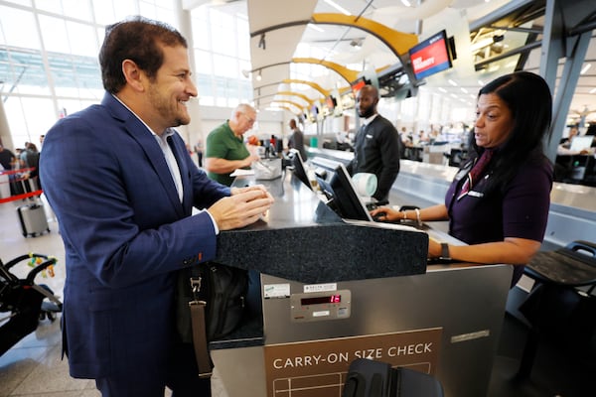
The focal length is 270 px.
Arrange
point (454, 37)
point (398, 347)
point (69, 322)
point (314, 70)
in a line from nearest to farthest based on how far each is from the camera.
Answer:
point (69, 322), point (398, 347), point (454, 37), point (314, 70)

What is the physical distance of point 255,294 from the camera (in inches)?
44.3

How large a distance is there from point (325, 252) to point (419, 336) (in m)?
0.54

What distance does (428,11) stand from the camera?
11.9 ft

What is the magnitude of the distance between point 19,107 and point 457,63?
1443 centimetres

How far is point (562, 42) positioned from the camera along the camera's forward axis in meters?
2.58

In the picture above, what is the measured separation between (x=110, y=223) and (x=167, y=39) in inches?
22.5

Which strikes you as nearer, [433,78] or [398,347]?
[398,347]

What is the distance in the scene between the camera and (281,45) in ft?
17.4

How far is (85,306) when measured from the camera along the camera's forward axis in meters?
0.81

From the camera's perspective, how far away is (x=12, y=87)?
9.88 metres

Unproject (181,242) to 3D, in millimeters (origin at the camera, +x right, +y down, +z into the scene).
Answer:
(-316, 120, 724)

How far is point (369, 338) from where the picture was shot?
973 millimetres

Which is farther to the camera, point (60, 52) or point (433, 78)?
point (60, 52)

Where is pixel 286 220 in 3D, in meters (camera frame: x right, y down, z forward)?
(-0.04, 0.07, 0.87)

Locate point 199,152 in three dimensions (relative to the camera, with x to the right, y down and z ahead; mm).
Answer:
(-4473, -2090, 12117)

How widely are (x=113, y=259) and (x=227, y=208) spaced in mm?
308

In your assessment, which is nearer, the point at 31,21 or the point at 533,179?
the point at 533,179

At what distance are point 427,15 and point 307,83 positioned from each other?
801 cm

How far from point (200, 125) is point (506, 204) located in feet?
47.1

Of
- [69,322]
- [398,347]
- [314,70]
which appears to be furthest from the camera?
[314,70]

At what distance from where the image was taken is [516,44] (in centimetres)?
420

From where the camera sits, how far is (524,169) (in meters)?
1.05
